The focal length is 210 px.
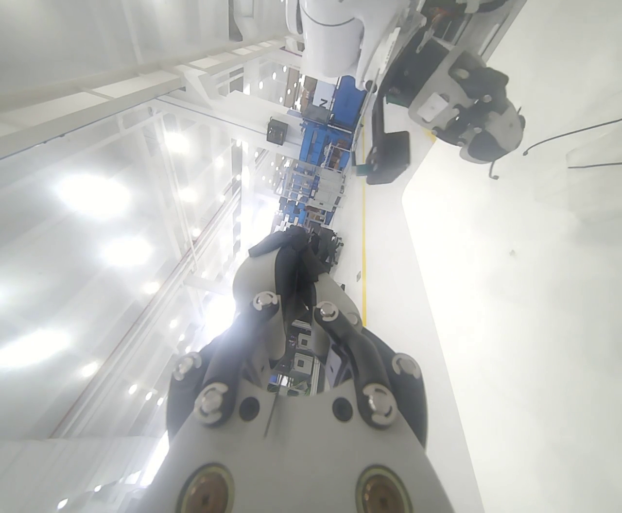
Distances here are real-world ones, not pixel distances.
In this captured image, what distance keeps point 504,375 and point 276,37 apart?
15.354 meters

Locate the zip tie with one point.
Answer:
[495, 177]

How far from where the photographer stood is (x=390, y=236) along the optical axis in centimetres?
237.1

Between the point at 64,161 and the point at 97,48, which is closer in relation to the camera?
the point at 97,48

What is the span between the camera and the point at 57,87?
14.850ft

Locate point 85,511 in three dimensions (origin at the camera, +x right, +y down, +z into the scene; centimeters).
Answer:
(-1101.5, 1324.5, 1117.5)

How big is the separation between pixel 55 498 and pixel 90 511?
3283mm

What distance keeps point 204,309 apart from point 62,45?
34.176 feet

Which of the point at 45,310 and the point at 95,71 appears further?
the point at 45,310

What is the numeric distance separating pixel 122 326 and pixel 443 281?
12723mm

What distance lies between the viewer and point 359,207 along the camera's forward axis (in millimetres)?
4081

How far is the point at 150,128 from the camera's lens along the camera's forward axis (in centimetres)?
783.4

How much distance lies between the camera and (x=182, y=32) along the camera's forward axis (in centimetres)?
716.3

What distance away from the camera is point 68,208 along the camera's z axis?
6278 mm

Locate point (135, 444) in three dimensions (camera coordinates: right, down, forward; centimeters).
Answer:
(-936.9, 1084.6, 1243.4)

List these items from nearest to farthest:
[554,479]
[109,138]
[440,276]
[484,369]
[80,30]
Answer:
[554,479], [484,369], [440,276], [80,30], [109,138]

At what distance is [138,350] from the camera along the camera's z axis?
1050.3 cm

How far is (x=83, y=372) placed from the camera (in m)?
8.842
